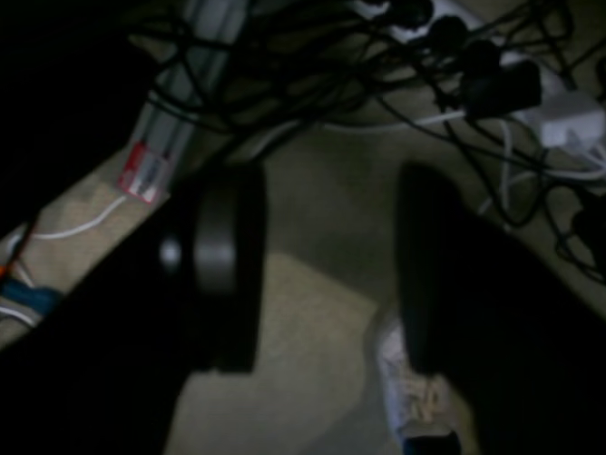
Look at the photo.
Next, the distance between the surface at (342, 211) and the surface at (94, 197). Use m.
Answer:
0.386 m
Tell me how far it is between the surface at (511, 207) and the surface at (297, 111). Use m.
Answer:
0.334 m
the depth at the surface at (219, 92) (m)?
Answer:
0.685 m
I need to know: is the surface at (94, 197) over 2 m from the camera?
Answer:
No
Find the depth of the surface at (511, 207). Use m.
Answer:
0.701 m
Which one's nearer, the surface at (342, 211) or the surface at (581, 210)?
Answer:
The surface at (581, 210)
How long would a straight line from the surface at (219, 92) to the surface at (430, 151) be (m)?
Answer:
0.305 m
How far away from the viewer does the surface at (297, 111) sit (m)?
Answer:
0.692 m
